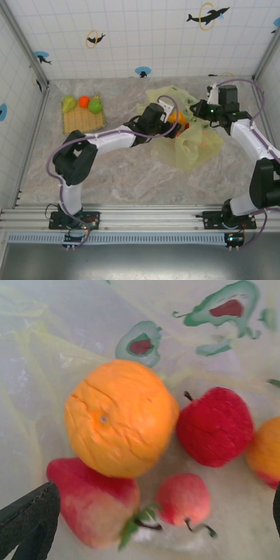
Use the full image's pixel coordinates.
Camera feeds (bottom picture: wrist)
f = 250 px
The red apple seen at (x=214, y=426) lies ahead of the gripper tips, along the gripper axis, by 94 mm.
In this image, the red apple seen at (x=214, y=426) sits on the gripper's right.
